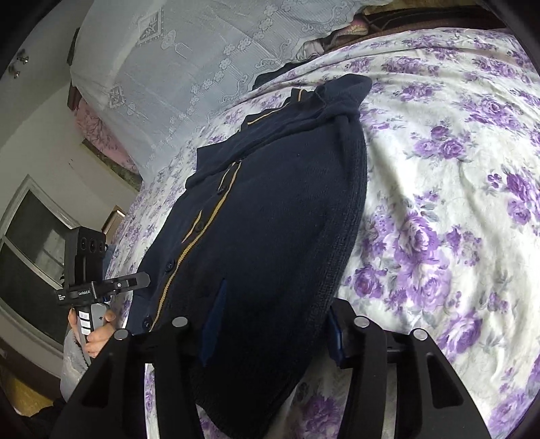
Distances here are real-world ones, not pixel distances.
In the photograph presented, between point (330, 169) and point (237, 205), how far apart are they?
0.089m

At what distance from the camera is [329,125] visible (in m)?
0.184

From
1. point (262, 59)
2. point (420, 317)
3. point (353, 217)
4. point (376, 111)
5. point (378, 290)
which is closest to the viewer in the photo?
point (420, 317)

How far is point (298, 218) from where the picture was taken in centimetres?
13.3

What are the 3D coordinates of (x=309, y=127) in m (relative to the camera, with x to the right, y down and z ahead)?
(0.040, -0.110, 0.202)

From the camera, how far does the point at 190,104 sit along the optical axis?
0.724m

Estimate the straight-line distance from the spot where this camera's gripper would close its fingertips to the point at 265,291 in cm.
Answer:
1.6

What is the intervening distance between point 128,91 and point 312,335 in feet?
3.796

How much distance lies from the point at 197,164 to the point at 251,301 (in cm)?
37.6

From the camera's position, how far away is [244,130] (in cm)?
36.0

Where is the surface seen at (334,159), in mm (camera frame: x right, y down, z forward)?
(50, -55, 153)

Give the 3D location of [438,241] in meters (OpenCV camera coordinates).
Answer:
(0.082, 0.006, 0.077)

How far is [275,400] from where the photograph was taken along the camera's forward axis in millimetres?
77

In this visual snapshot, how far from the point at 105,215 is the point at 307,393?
193.5 centimetres

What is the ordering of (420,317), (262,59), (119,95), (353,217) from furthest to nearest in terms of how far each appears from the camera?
(119,95)
(262,59)
(353,217)
(420,317)

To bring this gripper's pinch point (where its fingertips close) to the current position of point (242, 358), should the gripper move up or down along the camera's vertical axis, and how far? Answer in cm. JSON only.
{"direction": "down", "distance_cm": 3.3}

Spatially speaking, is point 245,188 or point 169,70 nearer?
point 245,188

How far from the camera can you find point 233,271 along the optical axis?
13.7cm

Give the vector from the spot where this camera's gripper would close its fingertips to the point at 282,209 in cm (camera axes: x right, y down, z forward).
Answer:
(0.7, -5.0, 1.8)

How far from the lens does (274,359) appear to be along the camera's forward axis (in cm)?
8.7

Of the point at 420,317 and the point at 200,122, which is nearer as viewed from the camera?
the point at 420,317

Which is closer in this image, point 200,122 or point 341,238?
point 341,238

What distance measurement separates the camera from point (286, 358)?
8.5cm

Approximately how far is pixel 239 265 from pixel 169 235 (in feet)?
0.623

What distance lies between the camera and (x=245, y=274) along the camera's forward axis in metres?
0.129

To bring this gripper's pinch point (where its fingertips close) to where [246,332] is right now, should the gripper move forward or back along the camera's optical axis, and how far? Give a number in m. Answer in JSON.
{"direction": "back", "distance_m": 0.026}

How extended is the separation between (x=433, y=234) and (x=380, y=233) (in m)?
0.032
